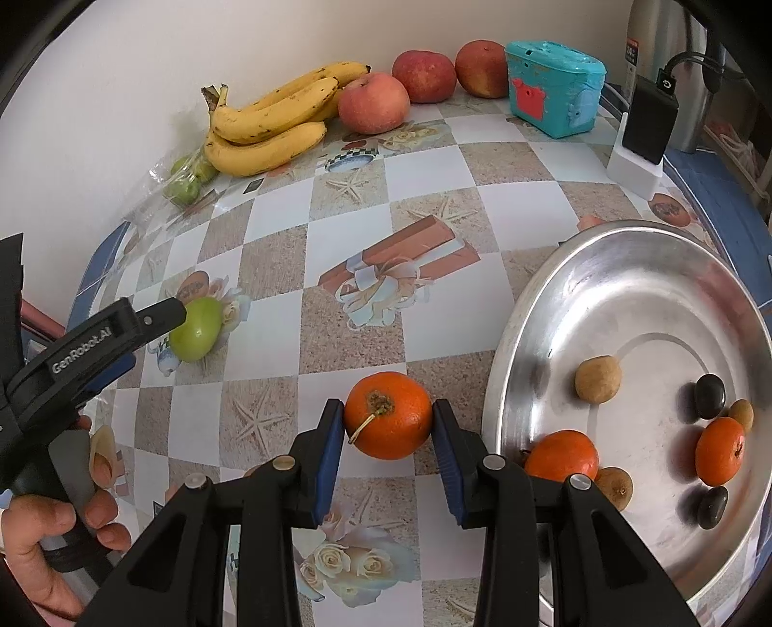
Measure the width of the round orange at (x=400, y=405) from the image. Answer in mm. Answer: 34 mm.
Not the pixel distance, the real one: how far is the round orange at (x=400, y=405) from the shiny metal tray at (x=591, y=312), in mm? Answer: 122 mm.
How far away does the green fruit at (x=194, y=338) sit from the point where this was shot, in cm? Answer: 17.9 cm.
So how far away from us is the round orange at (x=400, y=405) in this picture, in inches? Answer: 4.2 in.
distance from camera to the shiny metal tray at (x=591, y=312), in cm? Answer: 13.7 cm.
